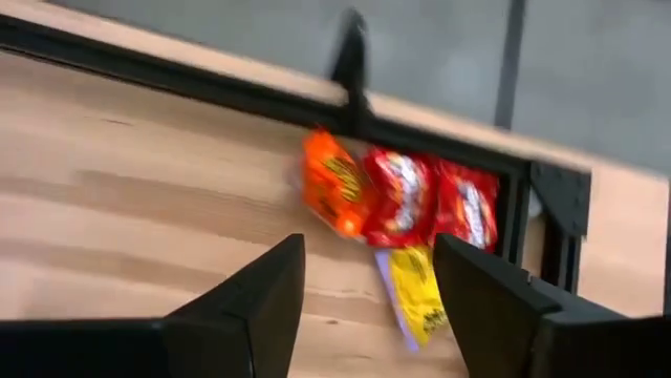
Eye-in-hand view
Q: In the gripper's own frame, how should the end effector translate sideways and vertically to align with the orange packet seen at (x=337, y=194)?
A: 0.015 m left / 0.036 m down
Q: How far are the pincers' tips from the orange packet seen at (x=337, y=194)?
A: 0.142 m
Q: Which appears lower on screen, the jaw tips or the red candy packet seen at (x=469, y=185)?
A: the jaw tips
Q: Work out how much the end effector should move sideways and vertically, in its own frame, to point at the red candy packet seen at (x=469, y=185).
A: 0.092 m right / 0.039 m down
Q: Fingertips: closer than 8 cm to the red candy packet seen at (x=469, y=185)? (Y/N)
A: N
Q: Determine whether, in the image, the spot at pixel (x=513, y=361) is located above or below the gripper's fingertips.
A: below
